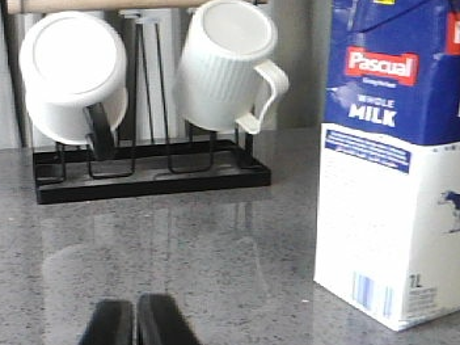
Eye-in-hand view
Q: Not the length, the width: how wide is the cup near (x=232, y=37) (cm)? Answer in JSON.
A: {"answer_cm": 9.5}
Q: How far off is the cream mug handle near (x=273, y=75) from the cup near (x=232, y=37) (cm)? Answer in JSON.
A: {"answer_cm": 4.7}
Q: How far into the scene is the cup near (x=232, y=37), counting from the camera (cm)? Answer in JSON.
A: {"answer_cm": 54.2}
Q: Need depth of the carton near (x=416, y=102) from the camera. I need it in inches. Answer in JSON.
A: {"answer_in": 12.9}
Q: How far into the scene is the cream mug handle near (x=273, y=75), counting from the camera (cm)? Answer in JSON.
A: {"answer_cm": 53.5}
